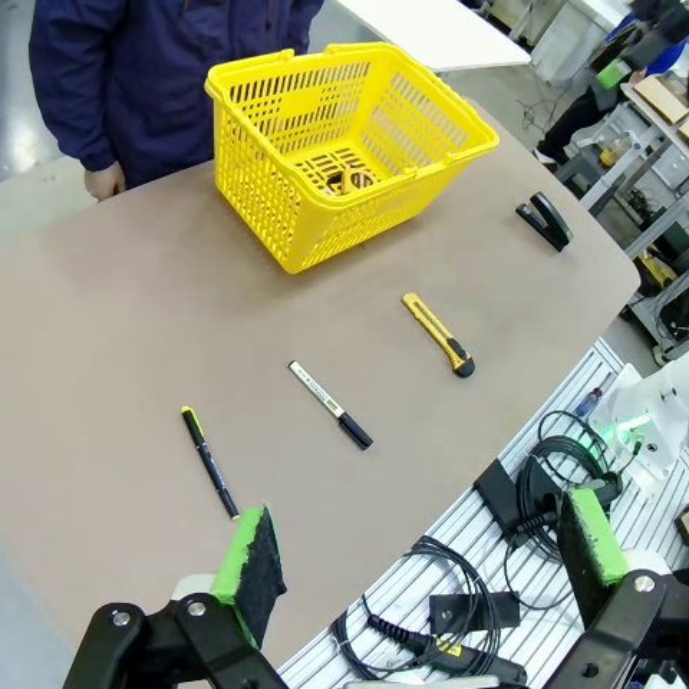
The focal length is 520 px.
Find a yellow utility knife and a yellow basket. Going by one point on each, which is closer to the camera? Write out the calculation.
Yellow utility knife: at (464, 366), depth ≈ 71.2 cm
Yellow basket: at (339, 142), depth ≈ 83.8 cm
Comparison: 71.2 < 83.8
Closer to the camera: yellow utility knife
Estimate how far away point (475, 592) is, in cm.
70.5
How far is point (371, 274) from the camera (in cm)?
74.0
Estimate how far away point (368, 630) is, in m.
0.632
